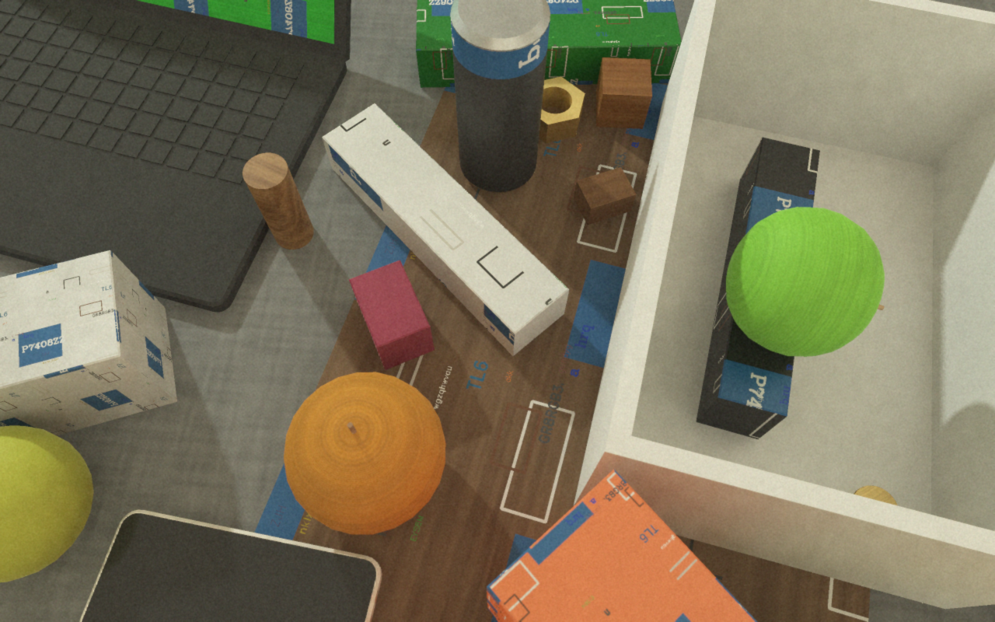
The block @ 392,314 is how far from point 451,428?
7.4 centimeters.
The can @ 499,88 to the laptop @ 157,129, how far?
25.6 centimeters.
how far away is the nut @ 563,101 from the camera in this shot
50.8 centimeters.
the depth at the can @ 499,88?
39.1 centimeters.
